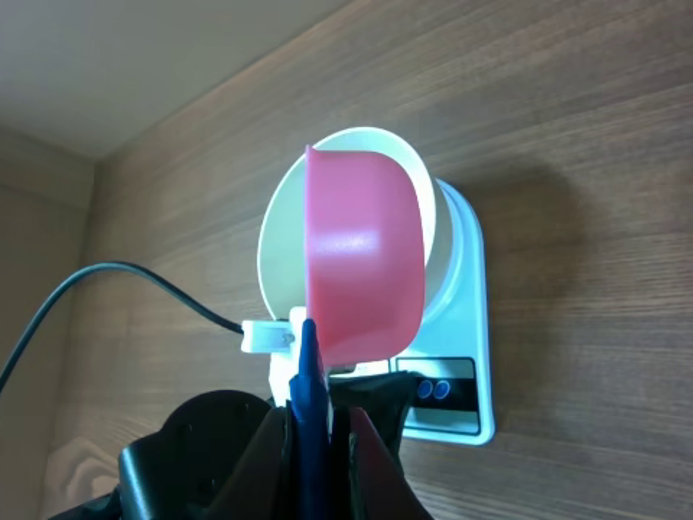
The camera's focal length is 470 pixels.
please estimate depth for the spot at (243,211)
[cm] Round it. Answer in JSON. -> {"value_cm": 60}
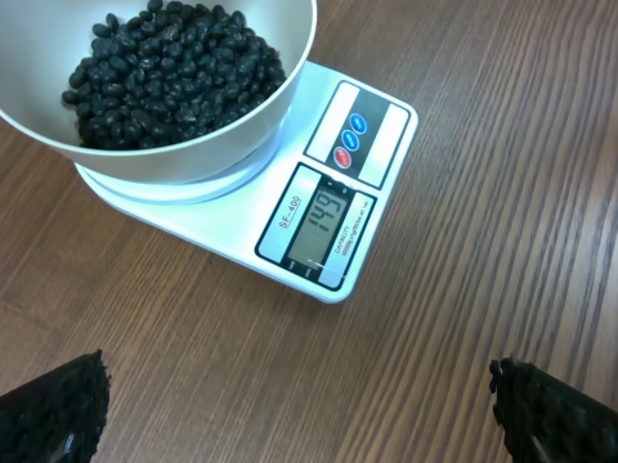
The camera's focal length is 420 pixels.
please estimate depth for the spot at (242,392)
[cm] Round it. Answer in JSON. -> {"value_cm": 24}
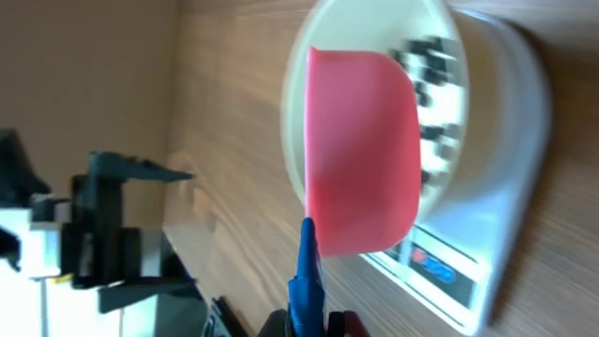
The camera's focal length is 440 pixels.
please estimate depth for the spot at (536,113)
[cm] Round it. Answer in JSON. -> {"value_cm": 26}
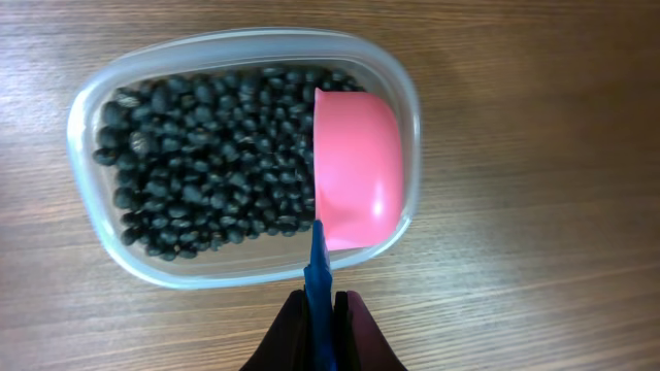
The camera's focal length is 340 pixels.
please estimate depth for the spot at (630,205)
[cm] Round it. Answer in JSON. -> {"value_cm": 29}
